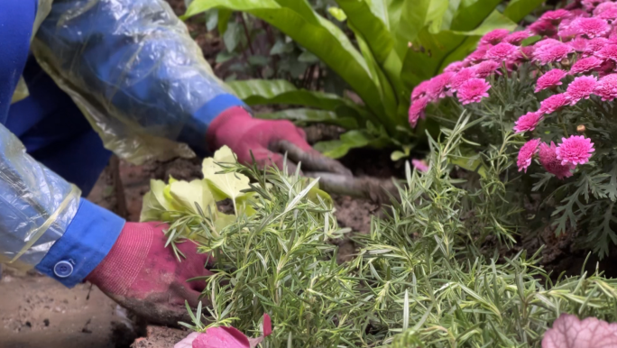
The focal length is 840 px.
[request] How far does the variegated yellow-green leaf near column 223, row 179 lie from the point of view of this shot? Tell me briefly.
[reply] Roughly 946 mm from the viewpoint.
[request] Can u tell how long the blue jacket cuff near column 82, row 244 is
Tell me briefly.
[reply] It's 97 mm long.
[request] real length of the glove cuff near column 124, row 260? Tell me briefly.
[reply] It's 90 mm long.
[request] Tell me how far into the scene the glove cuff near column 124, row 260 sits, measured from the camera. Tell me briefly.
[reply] 948 mm.
